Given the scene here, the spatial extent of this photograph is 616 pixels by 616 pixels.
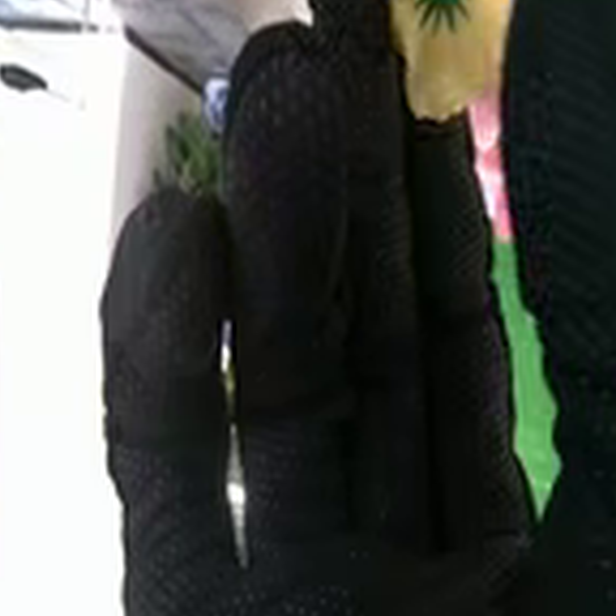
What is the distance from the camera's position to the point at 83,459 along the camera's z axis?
2892 mm

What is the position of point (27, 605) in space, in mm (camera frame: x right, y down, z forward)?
(-1588, 952, 2932)

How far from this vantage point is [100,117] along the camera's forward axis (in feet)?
9.32

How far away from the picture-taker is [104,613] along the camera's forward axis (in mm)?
2948

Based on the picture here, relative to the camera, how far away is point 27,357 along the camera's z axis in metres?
2.91

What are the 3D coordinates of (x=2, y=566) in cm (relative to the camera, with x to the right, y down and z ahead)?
(-174.9, 83.4, 296.4)

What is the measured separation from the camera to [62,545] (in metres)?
2.91

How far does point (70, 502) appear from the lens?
2.90 metres

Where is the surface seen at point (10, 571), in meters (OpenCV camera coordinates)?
(-1.696, 0.846, 2.953)

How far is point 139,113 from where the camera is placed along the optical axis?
115.28 inches

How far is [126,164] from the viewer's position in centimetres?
288.2

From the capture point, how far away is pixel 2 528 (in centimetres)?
296.1
